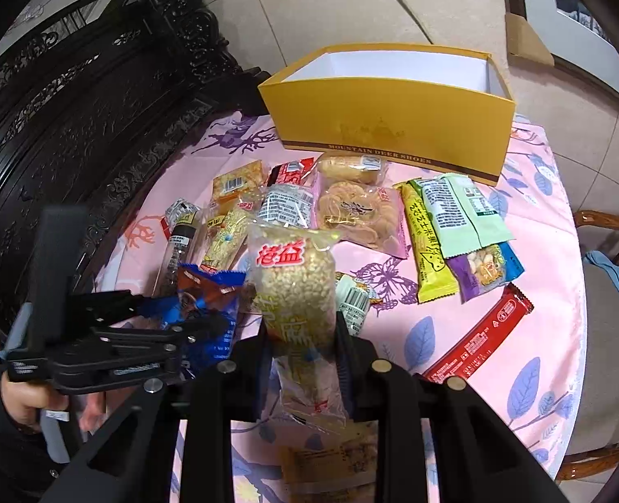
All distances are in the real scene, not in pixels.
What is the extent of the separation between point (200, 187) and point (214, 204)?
110 millimetres

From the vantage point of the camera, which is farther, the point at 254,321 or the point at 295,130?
the point at 295,130

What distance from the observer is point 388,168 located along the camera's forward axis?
0.298m

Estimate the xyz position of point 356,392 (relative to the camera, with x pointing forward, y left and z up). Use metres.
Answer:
(0.066, -0.014, -0.043)

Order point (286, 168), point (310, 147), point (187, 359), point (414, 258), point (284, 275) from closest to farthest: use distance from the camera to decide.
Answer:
point (284, 275) → point (187, 359) → point (414, 258) → point (286, 168) → point (310, 147)

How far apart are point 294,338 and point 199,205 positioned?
1.109 feet

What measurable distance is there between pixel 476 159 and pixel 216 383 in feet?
1.013

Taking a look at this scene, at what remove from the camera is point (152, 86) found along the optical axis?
1.228 feet

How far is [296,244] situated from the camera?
0.093 meters

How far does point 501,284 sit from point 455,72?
1.208 ft

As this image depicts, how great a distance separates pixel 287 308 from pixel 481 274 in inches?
7.04

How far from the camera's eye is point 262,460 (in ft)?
0.507

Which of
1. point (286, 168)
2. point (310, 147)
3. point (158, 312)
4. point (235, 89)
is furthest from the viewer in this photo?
point (235, 89)

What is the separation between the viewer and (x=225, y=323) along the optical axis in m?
0.187

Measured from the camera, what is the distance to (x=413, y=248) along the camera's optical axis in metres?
0.227

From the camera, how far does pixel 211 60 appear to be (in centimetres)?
40.1

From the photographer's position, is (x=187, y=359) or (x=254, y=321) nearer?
(x=187, y=359)

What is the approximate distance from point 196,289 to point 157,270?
17.1cm

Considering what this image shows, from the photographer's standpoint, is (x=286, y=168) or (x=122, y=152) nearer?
(x=286, y=168)

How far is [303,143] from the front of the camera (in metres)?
0.357

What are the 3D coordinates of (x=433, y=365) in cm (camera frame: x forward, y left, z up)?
(16.3, -9.7, -8.8)

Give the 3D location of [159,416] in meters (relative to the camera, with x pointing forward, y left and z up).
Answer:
(0.050, 0.042, -0.046)

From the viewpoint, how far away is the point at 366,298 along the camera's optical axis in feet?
0.626
